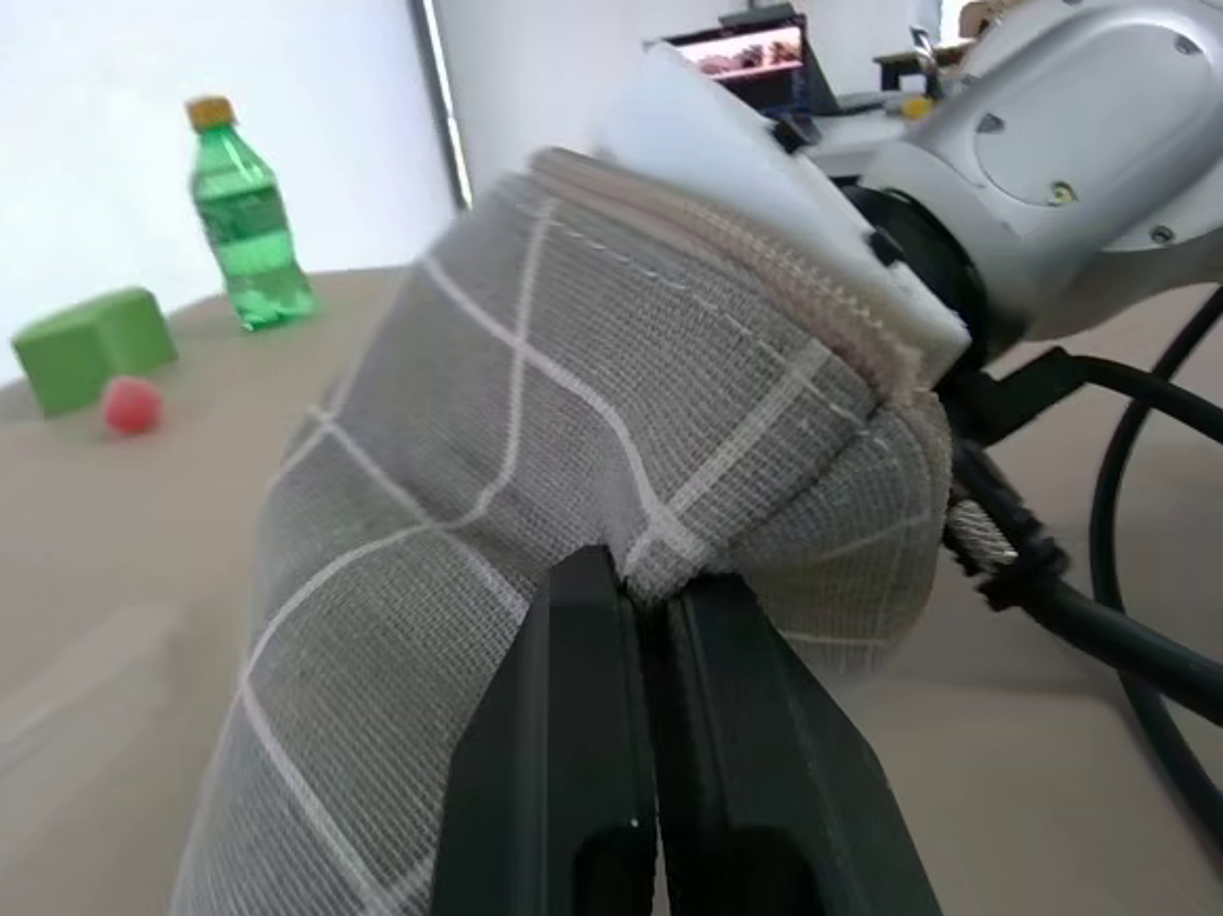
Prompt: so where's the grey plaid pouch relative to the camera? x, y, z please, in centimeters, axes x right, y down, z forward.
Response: (0.7, -1.6, 9.7)

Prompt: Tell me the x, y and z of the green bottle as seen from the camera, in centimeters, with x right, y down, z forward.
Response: (-24.1, -24.1, 62.0)

